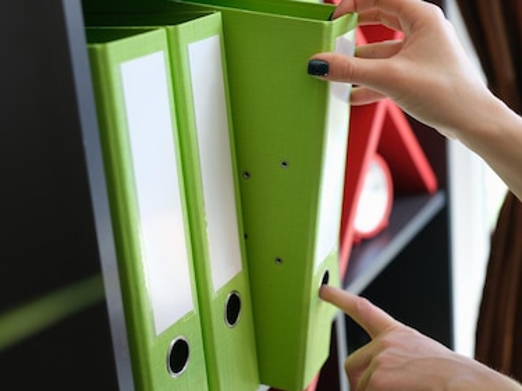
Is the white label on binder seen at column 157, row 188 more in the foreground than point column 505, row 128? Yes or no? Yes.
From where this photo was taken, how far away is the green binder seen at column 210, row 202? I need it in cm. 97.6 cm.
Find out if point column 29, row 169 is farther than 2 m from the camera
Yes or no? No.
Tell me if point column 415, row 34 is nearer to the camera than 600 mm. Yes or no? No.
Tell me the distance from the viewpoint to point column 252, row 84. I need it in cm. 99.0 cm.
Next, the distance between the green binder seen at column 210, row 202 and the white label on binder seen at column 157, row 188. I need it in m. 0.073 m.
